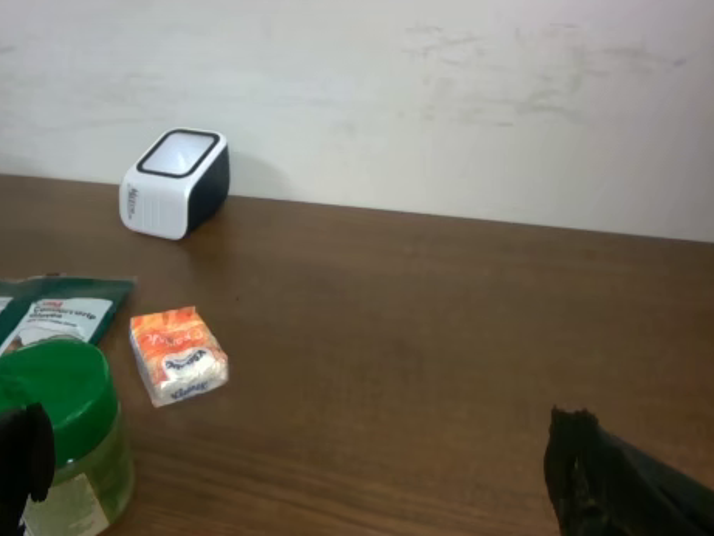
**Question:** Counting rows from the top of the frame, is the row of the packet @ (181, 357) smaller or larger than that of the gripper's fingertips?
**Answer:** smaller

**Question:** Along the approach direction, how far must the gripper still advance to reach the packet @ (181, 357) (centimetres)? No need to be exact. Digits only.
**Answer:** 21

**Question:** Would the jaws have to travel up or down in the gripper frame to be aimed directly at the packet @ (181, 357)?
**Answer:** down

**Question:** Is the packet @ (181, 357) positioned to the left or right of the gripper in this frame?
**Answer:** left

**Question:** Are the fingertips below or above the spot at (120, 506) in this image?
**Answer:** above

